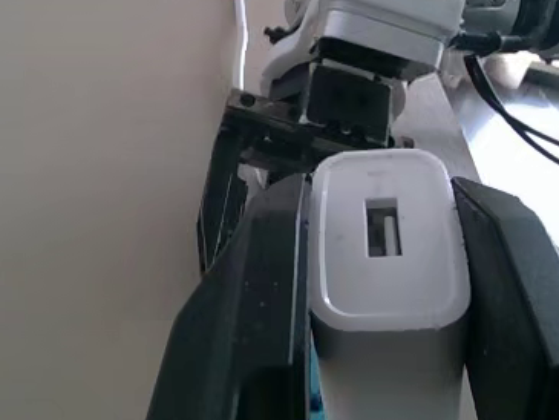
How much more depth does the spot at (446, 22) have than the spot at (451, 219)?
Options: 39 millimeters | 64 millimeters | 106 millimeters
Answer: 106 millimeters
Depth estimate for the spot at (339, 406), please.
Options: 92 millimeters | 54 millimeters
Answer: 92 millimeters
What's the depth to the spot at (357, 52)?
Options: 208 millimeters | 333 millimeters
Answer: 208 millimeters
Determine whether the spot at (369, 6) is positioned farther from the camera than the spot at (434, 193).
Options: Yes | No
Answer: Yes
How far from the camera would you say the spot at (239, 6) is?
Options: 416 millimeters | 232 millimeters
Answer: 416 millimeters
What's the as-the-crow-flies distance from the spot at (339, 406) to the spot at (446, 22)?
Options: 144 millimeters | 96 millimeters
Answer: 144 millimeters
